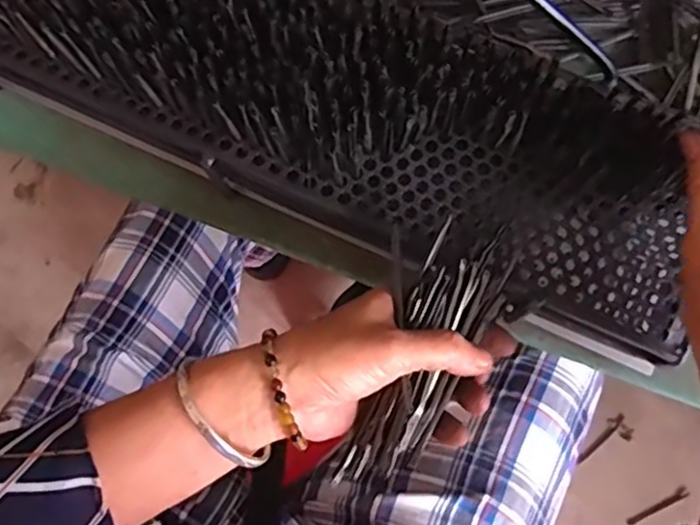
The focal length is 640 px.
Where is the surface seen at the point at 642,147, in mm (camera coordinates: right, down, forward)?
(174, -69, 370)

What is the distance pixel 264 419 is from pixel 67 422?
9.7cm

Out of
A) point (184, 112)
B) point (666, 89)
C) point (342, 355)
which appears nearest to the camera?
point (342, 355)

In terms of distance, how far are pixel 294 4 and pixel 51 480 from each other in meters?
0.283

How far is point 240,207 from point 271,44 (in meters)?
0.145

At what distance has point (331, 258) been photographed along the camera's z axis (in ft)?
1.557

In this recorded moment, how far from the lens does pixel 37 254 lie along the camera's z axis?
1117 mm

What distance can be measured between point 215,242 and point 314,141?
0.240 meters

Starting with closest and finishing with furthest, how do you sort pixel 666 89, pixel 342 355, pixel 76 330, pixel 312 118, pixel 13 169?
pixel 342 355 < pixel 312 118 < pixel 666 89 < pixel 76 330 < pixel 13 169

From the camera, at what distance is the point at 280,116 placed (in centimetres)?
36.4

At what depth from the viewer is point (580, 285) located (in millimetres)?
389

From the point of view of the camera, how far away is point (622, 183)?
1.245ft

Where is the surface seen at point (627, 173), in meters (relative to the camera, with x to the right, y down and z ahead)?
(0.167, -0.054, 0.377)

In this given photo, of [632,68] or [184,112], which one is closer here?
[184,112]

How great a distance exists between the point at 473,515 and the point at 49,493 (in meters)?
0.290

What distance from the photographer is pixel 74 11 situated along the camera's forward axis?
14.85 inches

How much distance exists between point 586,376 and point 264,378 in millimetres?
308

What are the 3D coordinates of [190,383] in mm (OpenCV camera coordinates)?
(-78, 59, 321)

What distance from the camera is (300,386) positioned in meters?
0.313

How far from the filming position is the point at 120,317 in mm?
524

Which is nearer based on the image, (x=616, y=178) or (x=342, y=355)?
(x=342, y=355)

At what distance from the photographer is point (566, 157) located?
1.166ft
